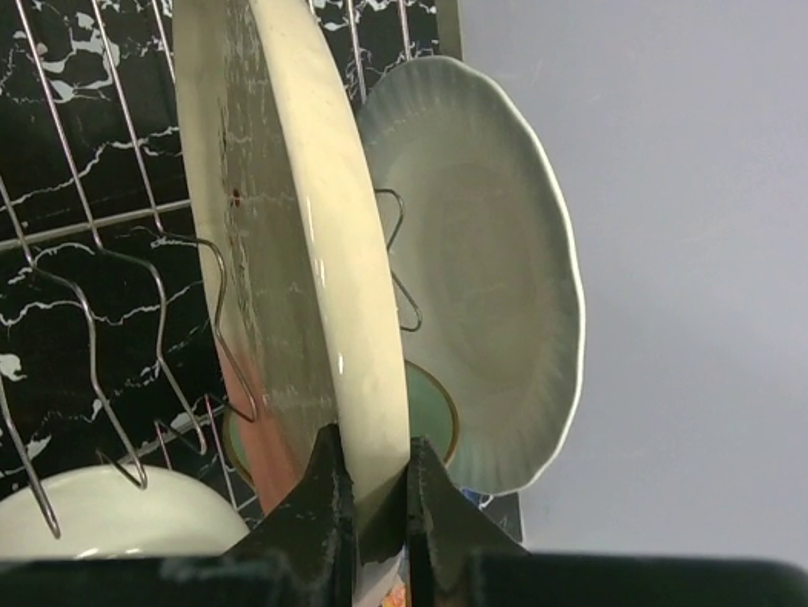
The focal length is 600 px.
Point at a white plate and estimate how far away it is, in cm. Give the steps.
Position in the image: (433, 122)
Edge pixels: (440, 57), (527, 483)
Size in pixels = sqrt((527 - 440)**2 + (483 - 57)**2) = 435 px
Real size ~ 17.9 cm
Depth = focal length * real size / size in pixels = 600 * 17.9 / 435 = 24.7 cm
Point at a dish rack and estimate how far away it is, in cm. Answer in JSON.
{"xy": [197, 429], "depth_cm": 34.2}
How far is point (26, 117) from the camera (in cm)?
25.7
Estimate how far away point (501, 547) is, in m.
0.079
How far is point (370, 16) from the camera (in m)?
0.413
